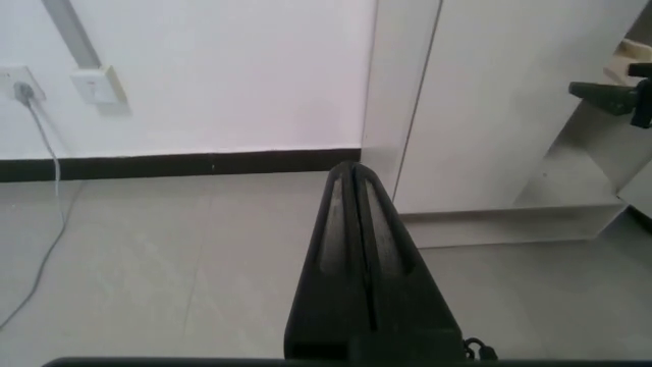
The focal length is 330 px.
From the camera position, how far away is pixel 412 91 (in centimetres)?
37.7

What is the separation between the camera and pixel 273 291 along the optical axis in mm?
567

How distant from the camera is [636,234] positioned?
66.8 centimetres

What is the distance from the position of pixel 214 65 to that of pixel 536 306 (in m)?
0.690

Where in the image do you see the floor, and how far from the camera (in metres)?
(154, 254), 0.604 metres

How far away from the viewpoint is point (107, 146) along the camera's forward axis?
653 millimetres

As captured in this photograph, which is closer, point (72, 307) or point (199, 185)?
point (72, 307)

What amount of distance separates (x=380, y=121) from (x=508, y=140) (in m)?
0.185

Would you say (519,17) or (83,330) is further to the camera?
(83,330)

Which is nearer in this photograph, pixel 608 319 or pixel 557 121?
pixel 557 121

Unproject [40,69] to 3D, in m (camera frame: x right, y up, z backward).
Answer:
(-0.470, 0.196, -0.547)

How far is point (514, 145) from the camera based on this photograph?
1.493 feet

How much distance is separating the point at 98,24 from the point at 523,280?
83.0 centimetres

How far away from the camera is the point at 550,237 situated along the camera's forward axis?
656mm

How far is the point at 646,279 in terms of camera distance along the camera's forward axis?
604mm

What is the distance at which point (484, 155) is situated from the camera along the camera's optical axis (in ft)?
1.518

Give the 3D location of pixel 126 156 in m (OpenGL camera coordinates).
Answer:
(-0.399, 0.064, -0.670)

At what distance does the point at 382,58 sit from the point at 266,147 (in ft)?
0.994
